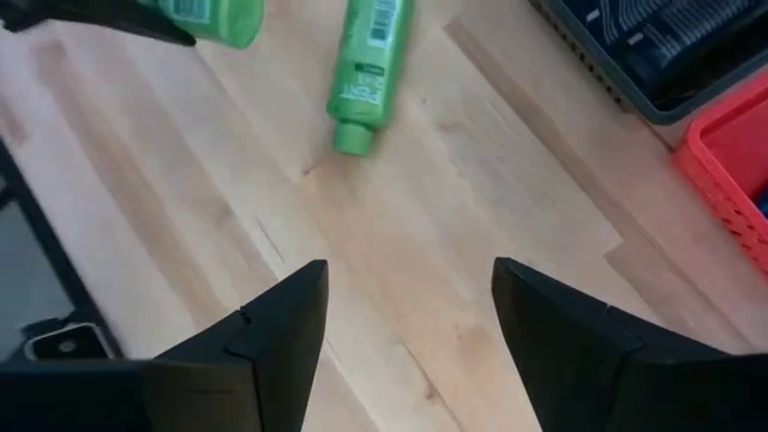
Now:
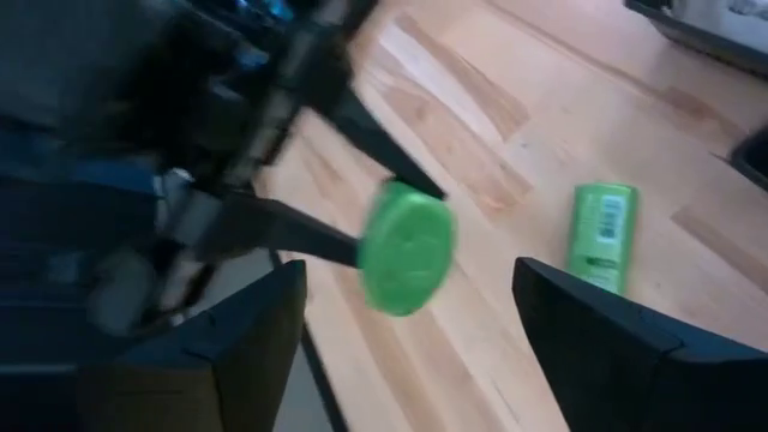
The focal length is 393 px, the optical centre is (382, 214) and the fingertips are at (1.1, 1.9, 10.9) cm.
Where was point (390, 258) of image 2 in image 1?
out of view
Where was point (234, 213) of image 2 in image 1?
out of view
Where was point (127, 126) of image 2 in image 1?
out of view
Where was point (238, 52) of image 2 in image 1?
out of view
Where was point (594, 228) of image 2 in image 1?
[366, 28]
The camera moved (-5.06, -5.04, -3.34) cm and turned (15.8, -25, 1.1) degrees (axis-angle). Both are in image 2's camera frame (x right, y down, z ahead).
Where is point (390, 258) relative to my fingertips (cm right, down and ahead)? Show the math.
In image 1: out of view, so can't triangulate
Depth ≈ 11.5 cm
Right of the camera = (x - centre x) · depth / focal length = (390 - 382) · 11.5 / 393 = 0.2 cm
Down from the camera = (y - centre y) · depth / focal length = (258 - 214) · 11.5 / 393 = 1.3 cm
From the fingertips = (right, down, depth) - fingertips = (0.2, 1.3, 11.5) - (1.1, 1.9, 10.9) = (-0.9, -0.6, 0.6) cm
Is that point where the fingertips would close? maybe
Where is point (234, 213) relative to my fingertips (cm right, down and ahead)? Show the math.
In image 1: out of view, so can't triangulate
Depth ≈ 14.6 cm
Right of the camera = (x - centre x) · depth / focal length = (234 - 382) · 14.6 / 393 = -5.5 cm
Down from the camera = (y - centre y) · depth / focal length = (213 - 214) · 14.6 / 393 = 0.0 cm
From the fingertips = (right, down, depth) - fingertips = (-5.5, 0.0, 14.6) - (1.1, 1.9, 10.9) = (-6.6, -1.9, 3.7) cm
Is that point where the fingertips would close? no
